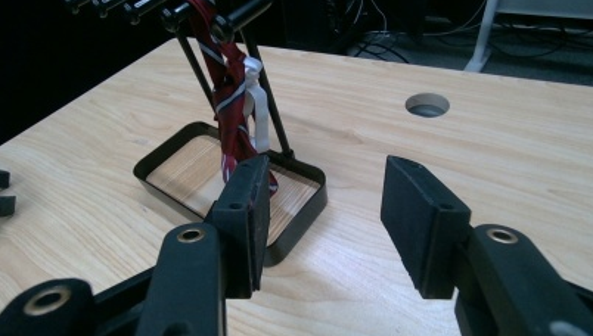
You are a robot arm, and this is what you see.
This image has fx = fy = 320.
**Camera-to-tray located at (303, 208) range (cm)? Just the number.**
26.5

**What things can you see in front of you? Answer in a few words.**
Table, black rack, striped tie, white ribbon, cables

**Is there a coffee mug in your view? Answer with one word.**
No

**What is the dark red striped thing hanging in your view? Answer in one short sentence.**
It looks like a necktie.

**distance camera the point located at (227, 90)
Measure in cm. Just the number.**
20.6

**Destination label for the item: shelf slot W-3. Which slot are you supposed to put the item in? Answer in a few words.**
Shelf slot W-3

